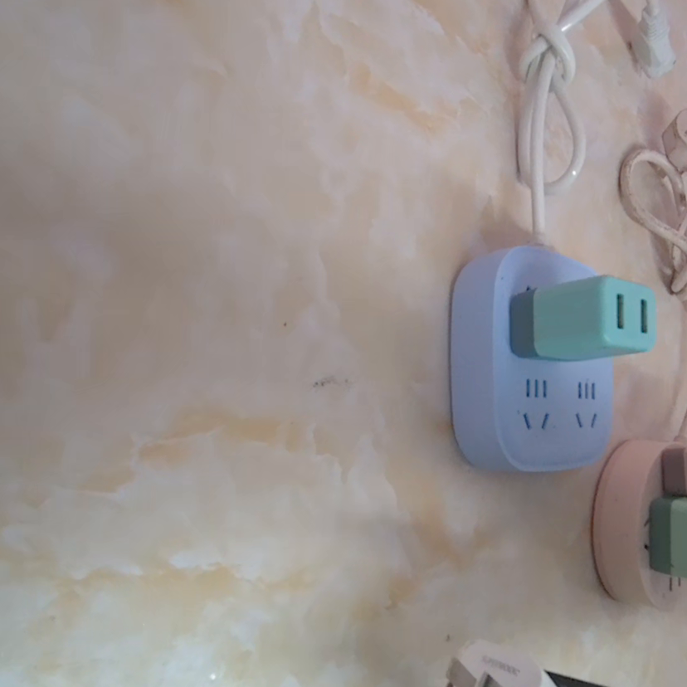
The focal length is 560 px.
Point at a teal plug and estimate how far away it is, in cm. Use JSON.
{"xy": [584, 319], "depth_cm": 21.4}
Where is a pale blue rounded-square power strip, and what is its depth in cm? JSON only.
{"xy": [529, 409], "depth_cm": 25.2}
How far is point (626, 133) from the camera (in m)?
0.366
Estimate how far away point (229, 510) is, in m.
0.192
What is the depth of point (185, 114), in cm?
18.2
